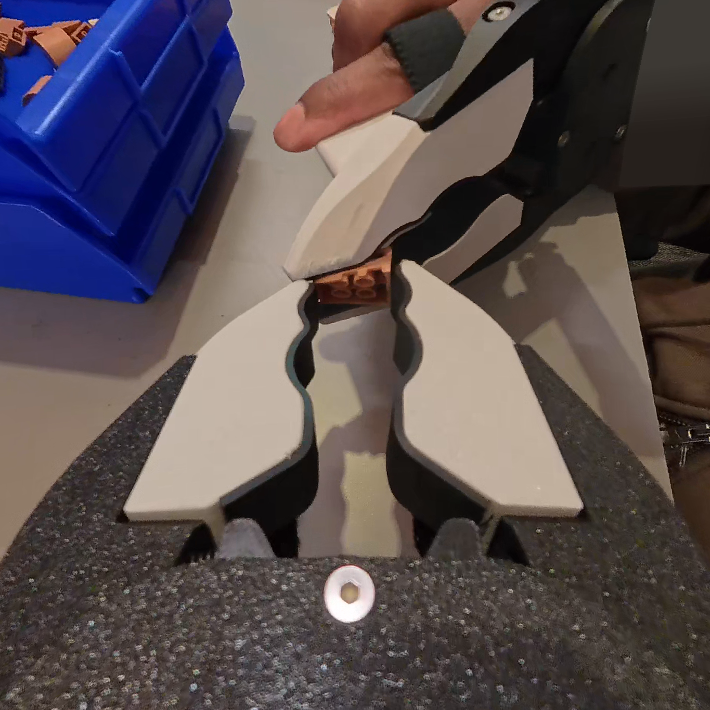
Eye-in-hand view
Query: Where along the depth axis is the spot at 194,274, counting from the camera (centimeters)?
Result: 27.0 centimeters
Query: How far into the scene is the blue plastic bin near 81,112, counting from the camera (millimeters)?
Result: 156 millimeters
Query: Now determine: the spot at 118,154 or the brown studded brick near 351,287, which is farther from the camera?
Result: the spot at 118,154
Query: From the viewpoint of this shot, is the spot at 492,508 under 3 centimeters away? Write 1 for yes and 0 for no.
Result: 0
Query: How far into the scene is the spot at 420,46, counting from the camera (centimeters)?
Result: 11.6 centimeters
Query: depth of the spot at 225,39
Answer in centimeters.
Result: 27.7 centimeters
